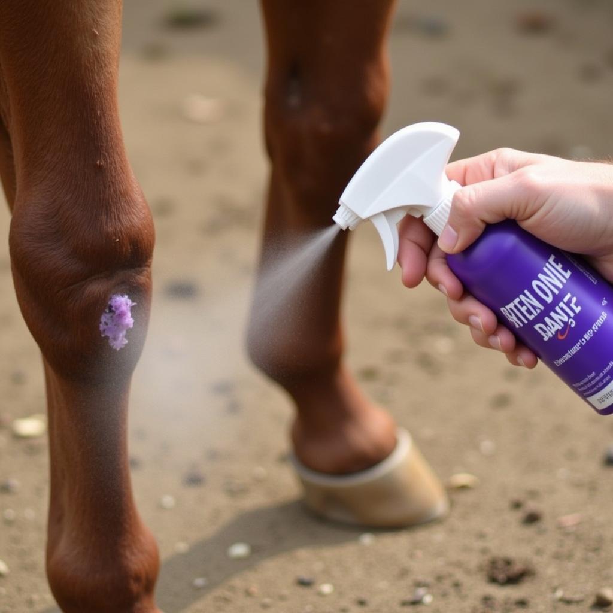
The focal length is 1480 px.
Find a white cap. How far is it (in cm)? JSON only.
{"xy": [402, 184], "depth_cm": 87.9}
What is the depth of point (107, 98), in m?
0.824
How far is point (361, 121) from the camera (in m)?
1.045
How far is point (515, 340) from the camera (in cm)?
90.9
